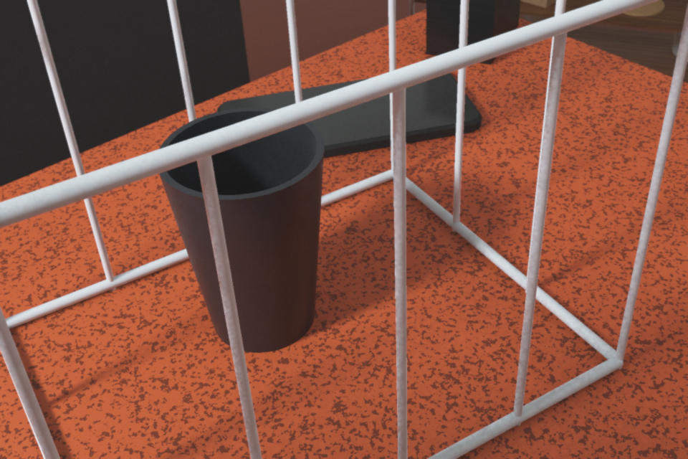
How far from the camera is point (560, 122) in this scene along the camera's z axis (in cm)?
53.1

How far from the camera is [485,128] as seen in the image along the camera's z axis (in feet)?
1.74

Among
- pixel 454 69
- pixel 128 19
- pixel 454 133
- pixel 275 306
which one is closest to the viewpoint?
pixel 454 69

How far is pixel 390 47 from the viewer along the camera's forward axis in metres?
0.44

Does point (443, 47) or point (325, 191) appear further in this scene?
point (443, 47)

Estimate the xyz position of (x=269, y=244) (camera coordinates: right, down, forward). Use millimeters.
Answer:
(-30, 6, 345)

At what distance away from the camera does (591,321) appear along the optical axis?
1.299ft

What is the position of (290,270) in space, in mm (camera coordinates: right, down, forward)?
(-22, 17, 361)

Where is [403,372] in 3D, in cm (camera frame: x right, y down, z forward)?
(2.0, 4.8, 29.1)

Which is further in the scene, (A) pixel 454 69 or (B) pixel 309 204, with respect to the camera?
(B) pixel 309 204

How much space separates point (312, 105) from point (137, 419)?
202 mm

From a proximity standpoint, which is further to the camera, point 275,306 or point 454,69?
point 275,306

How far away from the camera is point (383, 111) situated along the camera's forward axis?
535 millimetres

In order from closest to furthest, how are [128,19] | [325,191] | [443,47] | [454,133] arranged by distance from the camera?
[325,191]
[454,133]
[443,47]
[128,19]

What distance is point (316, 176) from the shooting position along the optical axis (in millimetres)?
345

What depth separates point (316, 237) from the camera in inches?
14.52

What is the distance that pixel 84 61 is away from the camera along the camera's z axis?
89.1 centimetres

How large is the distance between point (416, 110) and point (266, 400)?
0.768ft

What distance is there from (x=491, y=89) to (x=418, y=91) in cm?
5.1

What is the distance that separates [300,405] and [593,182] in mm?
218

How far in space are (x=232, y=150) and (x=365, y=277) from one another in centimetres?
9.3

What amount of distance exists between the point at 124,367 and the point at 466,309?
6.19 inches

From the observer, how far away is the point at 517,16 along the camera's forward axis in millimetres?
628
